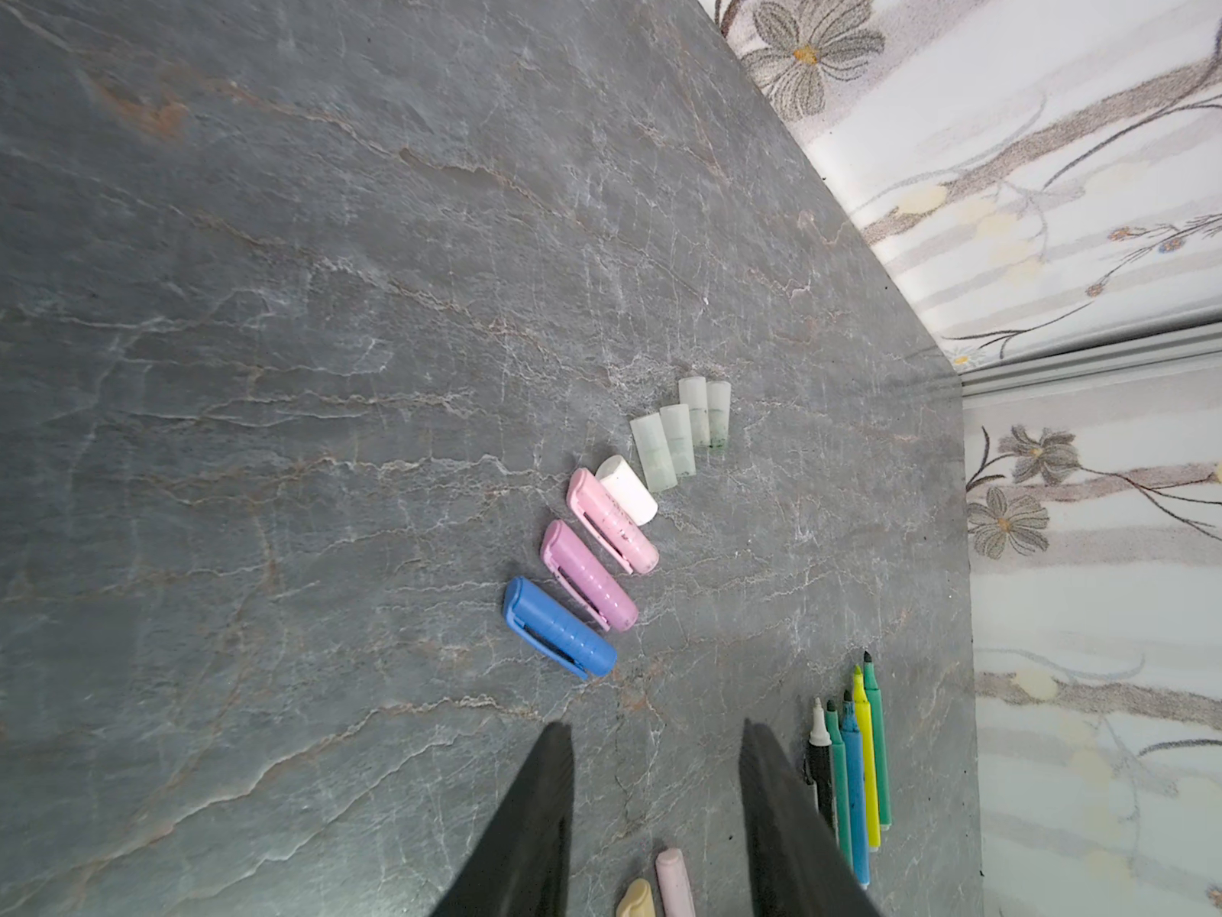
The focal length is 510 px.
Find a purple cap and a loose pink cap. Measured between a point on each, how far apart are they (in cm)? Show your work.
Purple cap: pixel (589, 575), depth ~ 21.8 cm
Loose pink cap: pixel (615, 520), depth ~ 23.0 cm
Difference across the image ~ 2.2 cm
Depth difference = 23.0 - 21.8 = 1.2 cm
Straight-line distance = sqrt(difference across the image**2 + depth difference**2) = sqrt(2.2**2 + 1.2**2) = 2.5 cm
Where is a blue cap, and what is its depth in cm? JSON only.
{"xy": [557, 627], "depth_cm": 20.3}
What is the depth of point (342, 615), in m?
0.160
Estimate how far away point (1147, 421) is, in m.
0.680
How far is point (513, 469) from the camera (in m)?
0.209
